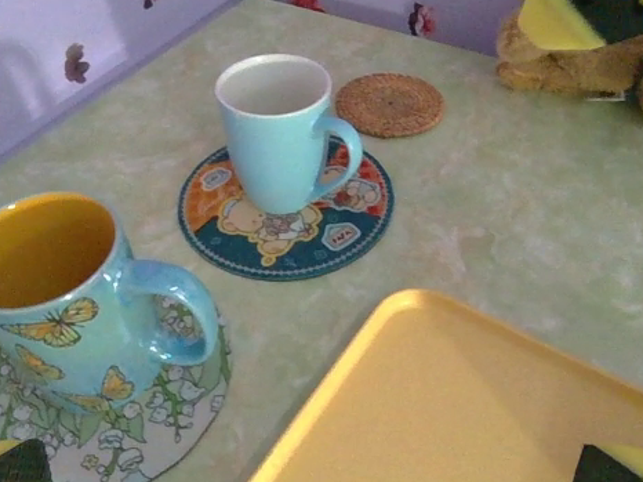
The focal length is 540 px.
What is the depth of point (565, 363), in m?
0.34
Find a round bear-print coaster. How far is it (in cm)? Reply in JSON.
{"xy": [249, 242], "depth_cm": 43.0}
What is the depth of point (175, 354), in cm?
33.6
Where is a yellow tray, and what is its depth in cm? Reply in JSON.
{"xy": [417, 479], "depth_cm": 30.6}
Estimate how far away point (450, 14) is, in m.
0.67
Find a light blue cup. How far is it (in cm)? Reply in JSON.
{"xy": [272, 97], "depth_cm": 42.8}
